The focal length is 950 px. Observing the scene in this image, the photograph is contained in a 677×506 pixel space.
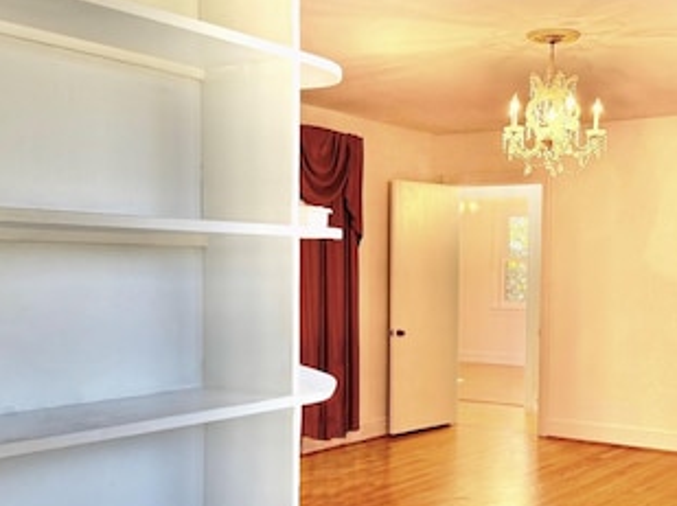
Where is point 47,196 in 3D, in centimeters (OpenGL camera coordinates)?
(-54, 10, -184)

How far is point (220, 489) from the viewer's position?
2041mm

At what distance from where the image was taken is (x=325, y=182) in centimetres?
662

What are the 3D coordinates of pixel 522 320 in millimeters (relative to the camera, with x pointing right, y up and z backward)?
(2298, -848, -11613)

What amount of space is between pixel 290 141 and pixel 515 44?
2.95 m

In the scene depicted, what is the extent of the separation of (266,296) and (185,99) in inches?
18.3

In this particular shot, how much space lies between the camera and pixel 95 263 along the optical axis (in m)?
1.92

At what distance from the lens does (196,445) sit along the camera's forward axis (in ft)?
6.81

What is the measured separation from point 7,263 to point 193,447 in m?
0.58

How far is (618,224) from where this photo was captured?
272 inches

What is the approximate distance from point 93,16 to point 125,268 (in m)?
0.55

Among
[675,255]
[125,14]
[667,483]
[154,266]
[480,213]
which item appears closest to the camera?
[125,14]

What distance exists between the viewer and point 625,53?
4771 millimetres

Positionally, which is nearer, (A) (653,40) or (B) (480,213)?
(A) (653,40)

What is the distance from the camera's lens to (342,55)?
503 cm

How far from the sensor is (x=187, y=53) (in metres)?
1.92

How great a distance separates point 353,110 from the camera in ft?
22.3

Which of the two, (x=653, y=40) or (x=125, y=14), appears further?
(x=653, y=40)

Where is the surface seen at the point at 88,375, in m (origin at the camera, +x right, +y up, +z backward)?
(-0.49, -0.24, -1.89)

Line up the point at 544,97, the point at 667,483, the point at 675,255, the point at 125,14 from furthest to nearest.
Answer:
1. the point at 675,255
2. the point at 667,483
3. the point at 544,97
4. the point at 125,14

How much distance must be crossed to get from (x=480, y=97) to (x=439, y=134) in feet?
5.71

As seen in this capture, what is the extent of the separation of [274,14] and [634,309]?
18.0 ft

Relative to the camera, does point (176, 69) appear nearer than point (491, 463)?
Yes
